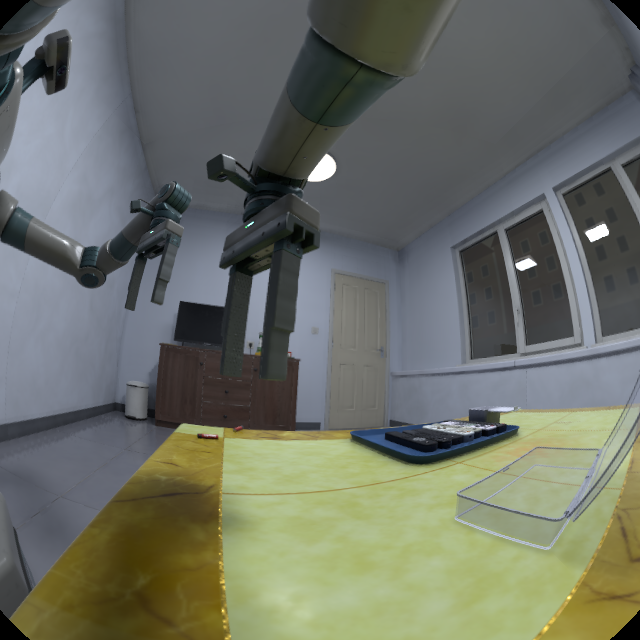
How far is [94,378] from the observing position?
1713 millimetres

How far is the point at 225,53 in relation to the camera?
1037 millimetres

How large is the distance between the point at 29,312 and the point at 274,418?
2.221 m

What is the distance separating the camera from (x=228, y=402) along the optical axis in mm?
2248

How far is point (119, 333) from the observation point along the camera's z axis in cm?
226.8

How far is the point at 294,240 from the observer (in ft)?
0.798

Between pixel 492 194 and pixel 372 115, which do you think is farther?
pixel 492 194

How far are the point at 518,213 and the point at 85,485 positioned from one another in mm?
3688

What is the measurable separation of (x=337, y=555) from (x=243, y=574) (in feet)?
0.234

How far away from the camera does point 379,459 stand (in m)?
0.404

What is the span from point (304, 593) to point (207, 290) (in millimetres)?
3031

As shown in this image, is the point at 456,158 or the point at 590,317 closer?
the point at 590,317

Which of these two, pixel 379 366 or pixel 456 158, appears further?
pixel 379 366

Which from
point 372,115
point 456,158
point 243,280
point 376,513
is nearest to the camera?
point 376,513

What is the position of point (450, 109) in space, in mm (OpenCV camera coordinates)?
(1041, -1679, 1409)

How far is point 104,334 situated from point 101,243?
874 millimetres

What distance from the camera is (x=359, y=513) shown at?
21.0cm

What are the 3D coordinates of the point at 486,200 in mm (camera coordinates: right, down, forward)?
(1811, -1300, 2221)

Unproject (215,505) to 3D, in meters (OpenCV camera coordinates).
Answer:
(-0.104, 0.185, 0.199)

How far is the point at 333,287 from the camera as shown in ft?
10.928

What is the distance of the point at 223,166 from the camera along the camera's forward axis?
21.7 centimetres

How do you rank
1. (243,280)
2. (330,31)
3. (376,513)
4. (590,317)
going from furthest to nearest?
1. (590,317)
2. (243,280)
3. (376,513)
4. (330,31)

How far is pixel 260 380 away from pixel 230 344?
225.0 cm
